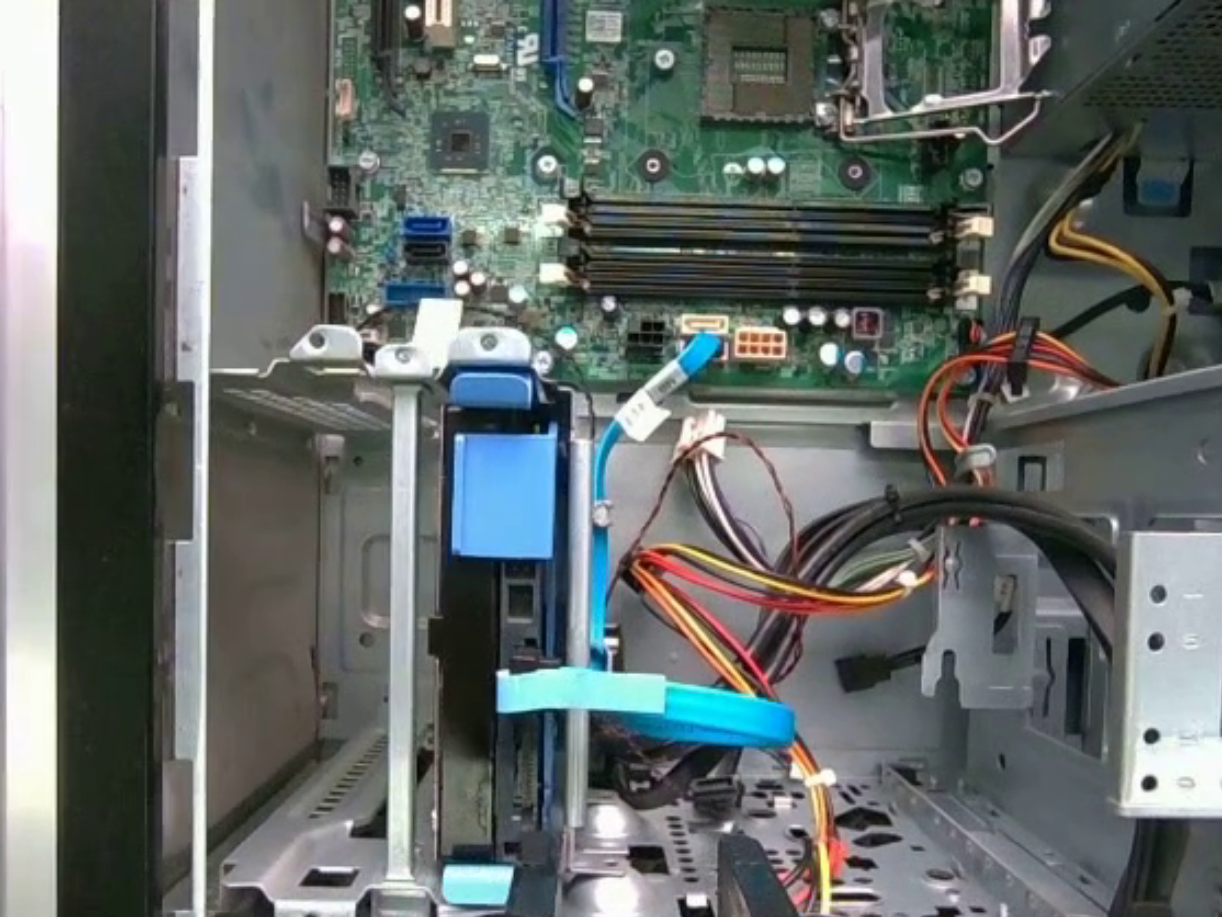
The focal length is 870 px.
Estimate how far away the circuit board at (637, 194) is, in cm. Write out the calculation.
Actual size ≈ 24.0 cm
Edge pixels: (333, 190), (987, 200)
Size in pixels = sqrt((987 - 333)^2 + (200 - 190)^2) = 654 px
Depth = focal length * actual size / size in pixels = 870 * 24.0 / 654 = 31.9 cm
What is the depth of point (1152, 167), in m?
0.33
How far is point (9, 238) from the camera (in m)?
0.34
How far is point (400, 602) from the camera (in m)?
0.19
